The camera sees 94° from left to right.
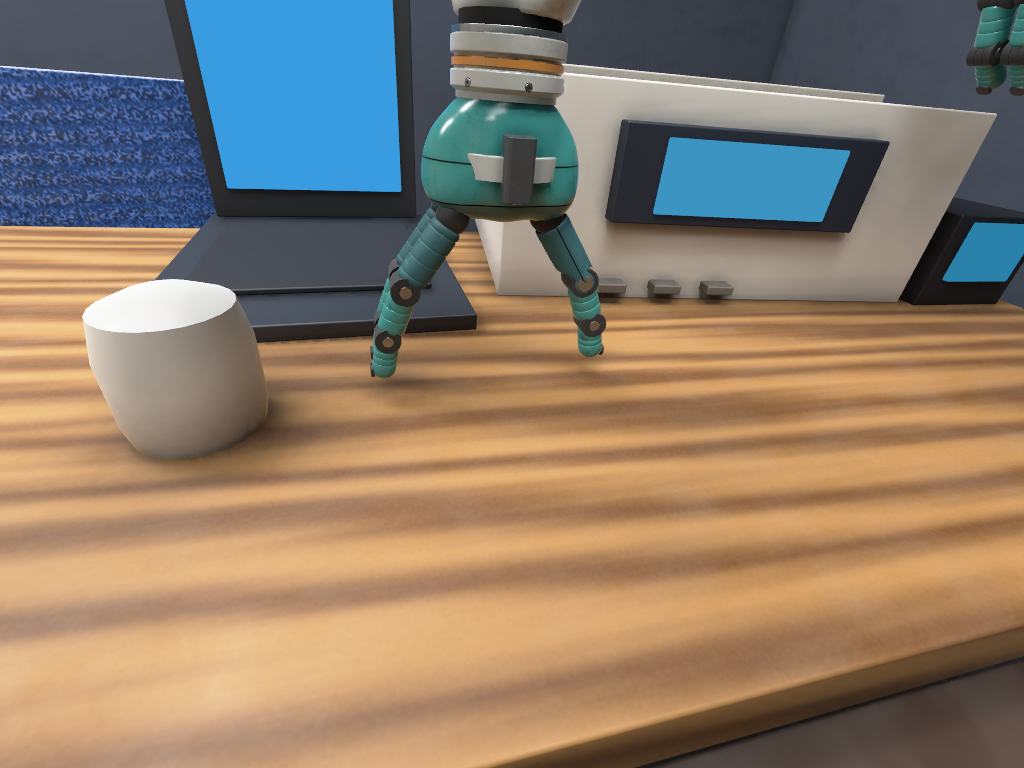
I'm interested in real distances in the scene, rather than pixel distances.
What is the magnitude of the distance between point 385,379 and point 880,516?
1.024ft

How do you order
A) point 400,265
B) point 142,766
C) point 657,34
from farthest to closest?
point 657,34, point 400,265, point 142,766

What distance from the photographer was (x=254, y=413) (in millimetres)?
273

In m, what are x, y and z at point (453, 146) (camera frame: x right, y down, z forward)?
(-0.030, -0.122, 0.245)

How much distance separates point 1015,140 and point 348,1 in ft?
3.552

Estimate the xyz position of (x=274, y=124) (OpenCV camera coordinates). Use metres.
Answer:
(-0.282, -0.308, 0.564)

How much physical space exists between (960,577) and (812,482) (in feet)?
0.240

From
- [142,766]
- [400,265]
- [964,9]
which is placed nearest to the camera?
[142,766]

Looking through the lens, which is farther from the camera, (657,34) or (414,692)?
(657,34)

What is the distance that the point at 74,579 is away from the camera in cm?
19.4

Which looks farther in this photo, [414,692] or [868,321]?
[868,321]

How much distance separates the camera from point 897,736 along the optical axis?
0.204 meters

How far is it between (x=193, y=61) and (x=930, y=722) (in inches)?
31.22

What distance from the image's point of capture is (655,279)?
1.657 ft

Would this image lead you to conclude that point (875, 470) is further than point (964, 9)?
No

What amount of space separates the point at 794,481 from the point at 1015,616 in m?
0.101

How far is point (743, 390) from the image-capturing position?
1.196 feet

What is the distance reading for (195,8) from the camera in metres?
0.493

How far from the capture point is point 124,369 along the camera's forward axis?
8.84 inches

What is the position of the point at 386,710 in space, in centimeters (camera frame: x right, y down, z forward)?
(-4.3, 11.2, 16.3)

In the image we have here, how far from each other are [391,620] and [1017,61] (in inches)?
20.33

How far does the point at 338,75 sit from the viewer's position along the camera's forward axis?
1.827 feet

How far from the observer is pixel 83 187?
0.609 meters
